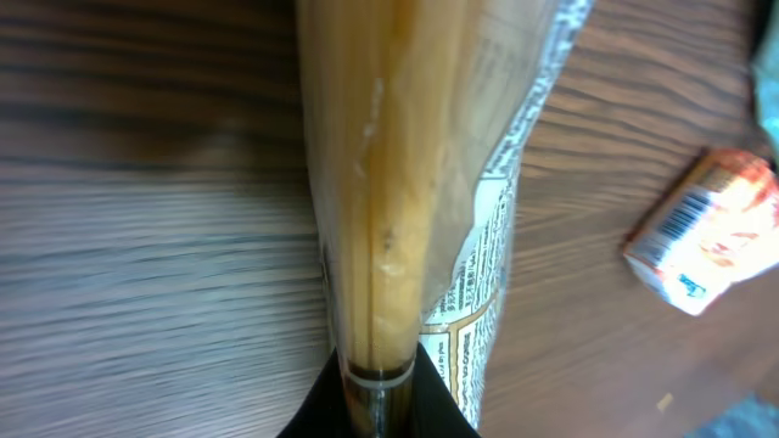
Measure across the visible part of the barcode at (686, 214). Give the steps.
Real size ≈ 2.7 cm
Opposite edges: (667, 236), (702, 196)
Apparent size = √((702 - 667)² + (236 - 196)²) = 53 px
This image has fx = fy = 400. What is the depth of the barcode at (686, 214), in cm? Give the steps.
Distance from the camera = focal length · real size / apparent size = 400 · 2.7 / 53 = 20.4 cm
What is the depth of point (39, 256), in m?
0.09
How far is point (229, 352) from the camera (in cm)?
12.7
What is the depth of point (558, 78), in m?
0.14
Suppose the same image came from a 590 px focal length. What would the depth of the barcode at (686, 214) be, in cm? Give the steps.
Distance from the camera = focal length · real size / apparent size = 590 · 2.7 / 53 = 30.1 cm
